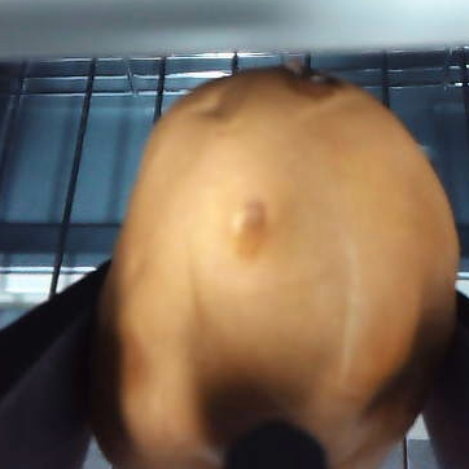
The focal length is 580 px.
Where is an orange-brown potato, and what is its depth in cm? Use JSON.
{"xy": [279, 289], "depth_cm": 7.5}
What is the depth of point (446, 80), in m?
0.238
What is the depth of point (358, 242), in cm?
8.0
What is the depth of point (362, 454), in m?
0.084
